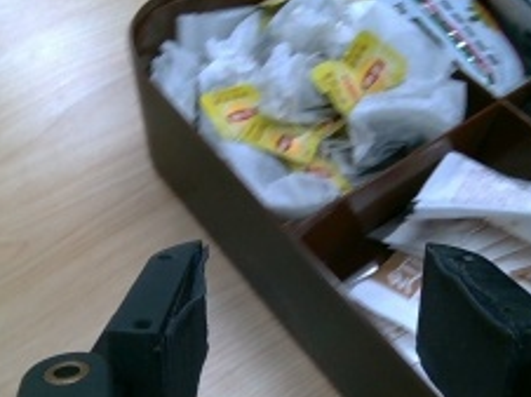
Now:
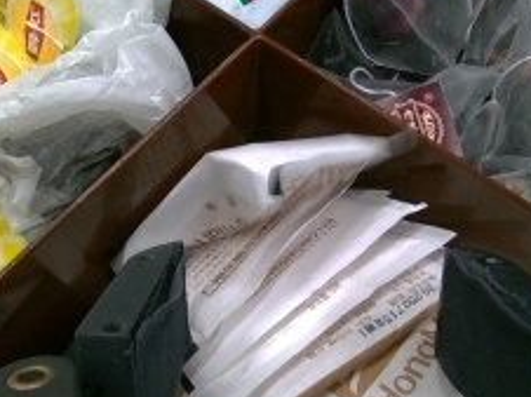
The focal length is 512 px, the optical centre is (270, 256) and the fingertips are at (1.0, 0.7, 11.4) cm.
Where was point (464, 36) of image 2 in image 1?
out of view
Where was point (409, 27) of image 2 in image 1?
out of view
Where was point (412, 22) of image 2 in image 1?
out of view
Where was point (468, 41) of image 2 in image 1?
out of view
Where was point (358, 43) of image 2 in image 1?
out of view
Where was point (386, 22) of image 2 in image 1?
out of view
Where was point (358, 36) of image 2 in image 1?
out of view
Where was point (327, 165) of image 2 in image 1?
[521, 180]
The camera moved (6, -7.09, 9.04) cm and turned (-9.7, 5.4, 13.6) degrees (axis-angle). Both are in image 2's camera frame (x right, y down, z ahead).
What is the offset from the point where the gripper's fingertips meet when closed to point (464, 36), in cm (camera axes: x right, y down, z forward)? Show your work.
In image 1: out of view, so can't triangulate
Depth by eye ≈ 14.1 cm
Right of the camera = (x - centre x) * depth / focal length = (464 - 270) * 14.1 / 512 = 5.3 cm
Down from the camera = (y - centre y) * depth / focal length = (36 - 256) * 14.1 / 512 = -6.1 cm
Offset = (right, down, depth) - fingertips = (5.3, -6.1, 14.1) - (1.0, 0.7, 11.4) = (4.3, -6.8, 2.7) cm
Between the fingers? no
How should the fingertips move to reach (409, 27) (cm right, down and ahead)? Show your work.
In image 1: out of view, so can't triangulate
Depth by eye ≈ 13.4 cm
Right of the camera = (x - centre x) * depth / focal length = (409 - 270) * 13.4 / 512 = 3.6 cm
Down from the camera = (y - centre y) * depth / focal length = (27 - 256) * 13.4 / 512 = -6.0 cm
Offset = (right, down, depth) - fingertips = (3.6, -6.0, 13.4) - (1.0, 0.7, 11.4) = (2.6, -6.7, 2.0) cm
Between the fingers? no
